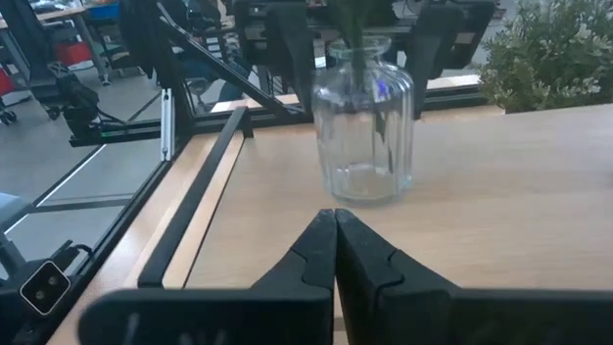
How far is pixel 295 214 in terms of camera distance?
20.3 centimetres

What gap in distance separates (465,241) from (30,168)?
3.540 m

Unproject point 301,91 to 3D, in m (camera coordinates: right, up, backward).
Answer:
(-0.004, 0.054, -0.210)

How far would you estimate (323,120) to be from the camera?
0.194 meters

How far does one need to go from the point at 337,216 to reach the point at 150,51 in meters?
0.640

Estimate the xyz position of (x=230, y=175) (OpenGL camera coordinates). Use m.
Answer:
(-0.060, -0.003, -0.250)

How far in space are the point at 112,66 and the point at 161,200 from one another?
3877mm

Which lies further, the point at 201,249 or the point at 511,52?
the point at 511,52

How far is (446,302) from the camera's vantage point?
4.0 cm

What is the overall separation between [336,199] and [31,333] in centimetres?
34.5

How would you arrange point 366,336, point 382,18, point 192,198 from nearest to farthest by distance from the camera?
point 366,336 → point 192,198 → point 382,18

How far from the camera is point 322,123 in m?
0.196

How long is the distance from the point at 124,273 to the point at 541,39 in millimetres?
564

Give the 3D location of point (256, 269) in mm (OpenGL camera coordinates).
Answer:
(-27, -52, -169)

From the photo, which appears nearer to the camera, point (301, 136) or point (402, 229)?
point (402, 229)

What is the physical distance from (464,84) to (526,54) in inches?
11.41

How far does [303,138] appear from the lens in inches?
11.51

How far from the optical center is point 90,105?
695mm

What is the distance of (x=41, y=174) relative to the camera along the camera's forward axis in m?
2.553

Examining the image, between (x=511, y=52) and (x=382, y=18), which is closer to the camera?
(x=382, y=18)

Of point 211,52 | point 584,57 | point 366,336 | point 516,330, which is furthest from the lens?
point 211,52

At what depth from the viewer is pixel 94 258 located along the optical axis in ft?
1.314

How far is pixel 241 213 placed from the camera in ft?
0.687
